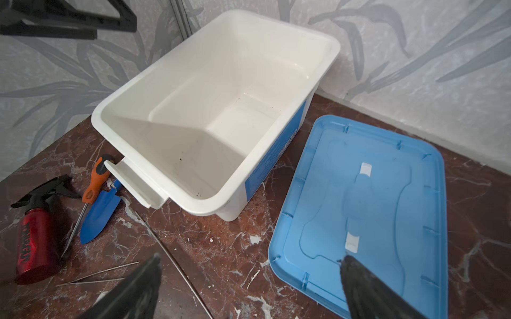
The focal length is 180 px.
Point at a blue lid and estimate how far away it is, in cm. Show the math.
Position in the image: (364, 206)
Opposite edges: (279, 216), (446, 217)
Apparent span = √((446 - 279)² + (217 - 216)²) = 167 px
Physical span ≈ 27.5 cm
Depth = focal length · physical span / apparent span = 180 · 27.5 / 167 = 29.6 cm
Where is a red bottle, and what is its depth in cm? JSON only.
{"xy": [38, 254], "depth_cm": 29.2}
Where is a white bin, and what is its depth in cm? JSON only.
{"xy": [201, 123], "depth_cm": 42.7}
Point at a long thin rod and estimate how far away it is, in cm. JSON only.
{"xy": [176, 265], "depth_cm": 30.5}
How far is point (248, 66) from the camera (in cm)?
41.3
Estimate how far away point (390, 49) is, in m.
0.356
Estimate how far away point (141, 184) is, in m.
0.224
